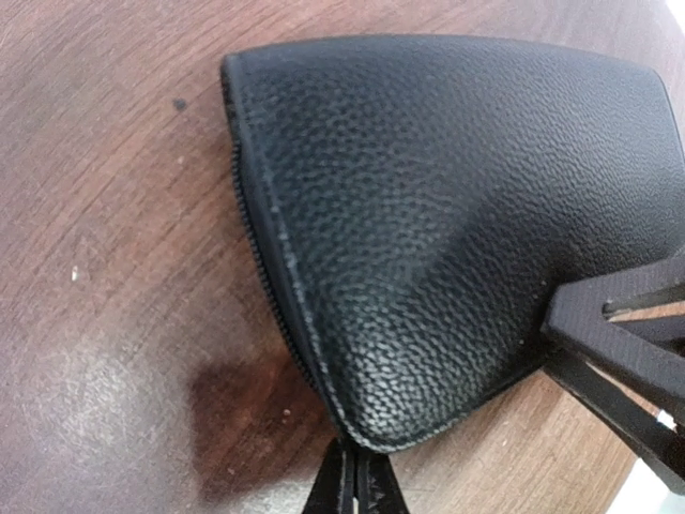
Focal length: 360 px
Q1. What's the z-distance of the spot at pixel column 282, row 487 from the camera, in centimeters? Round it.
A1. 10 centimeters from the camera.

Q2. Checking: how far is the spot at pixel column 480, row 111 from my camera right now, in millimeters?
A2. Roughly 91 millimeters from the viewpoint.

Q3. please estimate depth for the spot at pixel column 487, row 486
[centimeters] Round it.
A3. I'd say 12 centimeters.

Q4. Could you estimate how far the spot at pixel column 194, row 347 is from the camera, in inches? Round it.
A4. Somewhere near 3 inches.

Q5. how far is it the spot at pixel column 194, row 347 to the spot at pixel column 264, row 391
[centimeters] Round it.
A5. About 2 centimeters apart.

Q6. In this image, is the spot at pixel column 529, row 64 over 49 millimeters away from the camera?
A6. Yes

